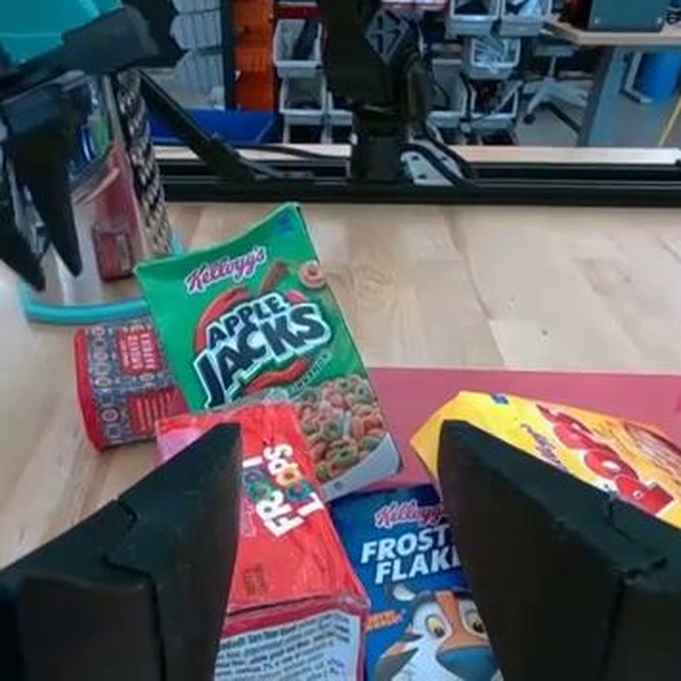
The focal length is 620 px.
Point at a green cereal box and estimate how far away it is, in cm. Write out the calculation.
Location: (251, 328)
Endpoints: (187, 401), (349, 336)
Apparent span = sqrt((349 - 187)^2 + (401 - 336)^2) = 175 px
Physical span: about 7.1 cm
Distance = focal length * physical span / apparent span = 620 * 7.1 / 175 = 25.2 cm
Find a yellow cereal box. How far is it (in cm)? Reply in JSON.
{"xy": [609, 450], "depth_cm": 24.3}
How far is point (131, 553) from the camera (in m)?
0.062
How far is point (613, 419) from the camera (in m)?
0.277
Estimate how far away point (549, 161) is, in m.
0.690
